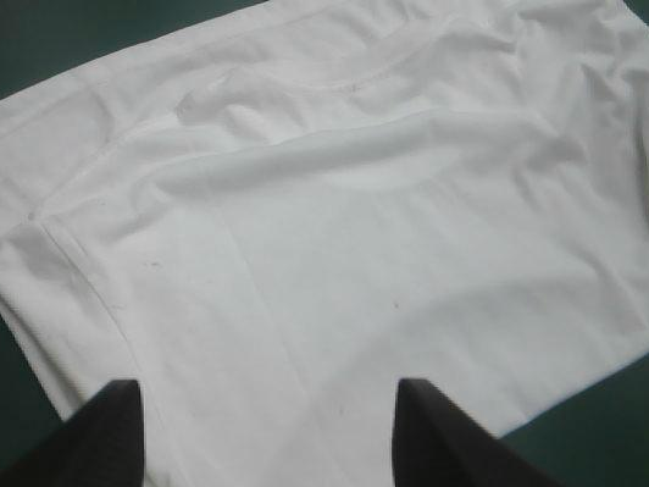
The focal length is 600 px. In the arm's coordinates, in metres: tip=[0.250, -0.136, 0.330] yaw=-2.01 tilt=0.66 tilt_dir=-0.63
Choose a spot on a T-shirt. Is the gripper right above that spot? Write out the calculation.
T-shirt: at (322, 267)
Where the gripper would land: (214, 435)
Gap right in the picture ≈ 0.071 m
Gap up in the picture ≈ 0.103 m
Picture right, in the arm's axes = (cos(yaw), sin(yaw)) = (cos(-2.01), sin(-2.01)) = (-0.425, -0.905)
Picture up, in the arm's axes = (-sin(yaw), cos(yaw)) = (0.905, -0.425)
Move = gap right × picture right + gap up × picture up = 0.071 × (-0.425, -0.905) + 0.103 × (0.905, -0.425) = (0.063, -0.108) m
New position = tip + move = (0.250, -0.136) + (0.063, -0.108) = (0.313, -0.244) m
Distance to move = √(0.063² + (-0.108)²) = 0.125 m
Lined up (within 0.02 m)? 0.125 ≥ 0.02, so no
